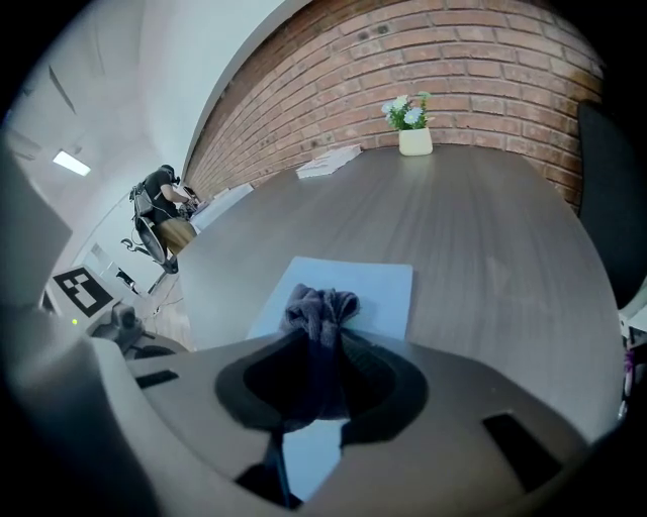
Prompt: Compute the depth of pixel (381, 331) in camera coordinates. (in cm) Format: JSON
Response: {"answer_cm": 10.8}

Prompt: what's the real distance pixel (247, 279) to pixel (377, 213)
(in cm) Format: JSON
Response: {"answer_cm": 23.9}

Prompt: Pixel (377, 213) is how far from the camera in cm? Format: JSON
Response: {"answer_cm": 23.3}

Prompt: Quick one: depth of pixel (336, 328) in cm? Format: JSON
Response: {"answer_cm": 9.8}

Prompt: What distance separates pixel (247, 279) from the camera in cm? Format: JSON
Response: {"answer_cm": 23.6}

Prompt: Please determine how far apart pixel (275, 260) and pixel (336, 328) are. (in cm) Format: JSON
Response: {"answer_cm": 17.4}

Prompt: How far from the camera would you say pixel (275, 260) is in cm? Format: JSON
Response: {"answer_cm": 24.3}

